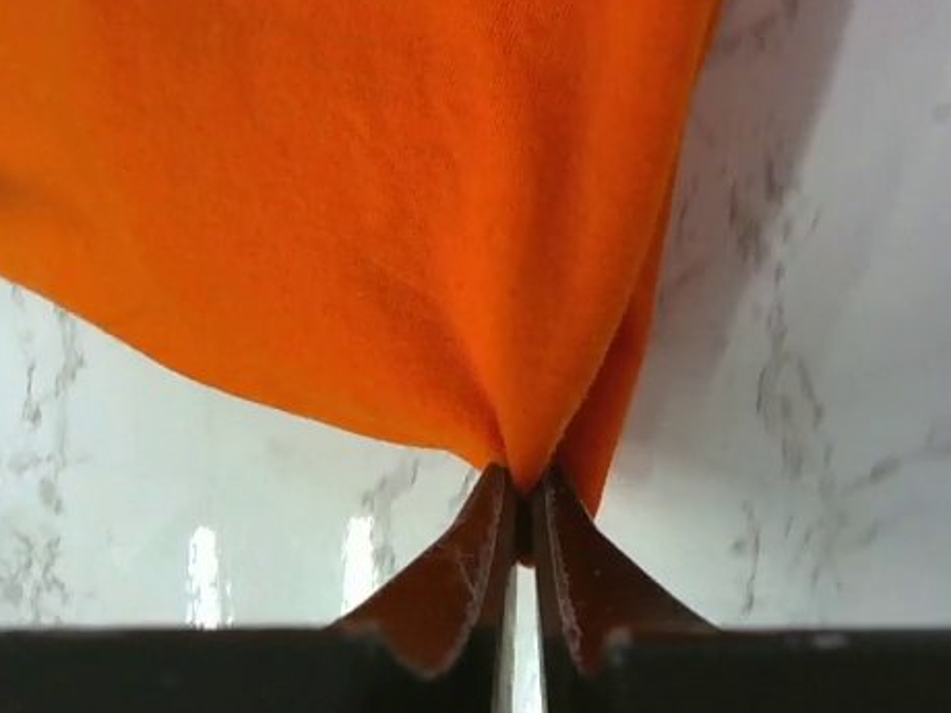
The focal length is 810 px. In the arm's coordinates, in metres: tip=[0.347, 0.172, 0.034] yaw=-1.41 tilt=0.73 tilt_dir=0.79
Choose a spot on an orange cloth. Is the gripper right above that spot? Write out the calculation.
Orange cloth: pixel (329, 135)
Going straight down, the gripper lands at: (525, 482)
Error right in the picture ≈ -0.044 m
Error up in the picture ≈ 0.061 m
Picture right, in the arm's axes = (cos(yaw), sin(yaw)) = (cos(-1.41), sin(-1.41)) = (0.160, -0.987)
Picture up, in the arm's axes = (-sin(yaw), cos(yaw)) = (0.987, 0.160)
Move = error right · picture right + error up · picture up = -0.044 · (0.160, -0.987) + 0.061 · (0.987, 0.160) = (0.053, 0.053) m
New position = tip + move = (0.347, 0.172) + (0.053, 0.053) = (0.400, 0.225) m
Length of the move = √(0.053² + 0.053²) = 0.075 m
Lined up (within 0.02 m)? 0.075 ≥ 0.02, so no
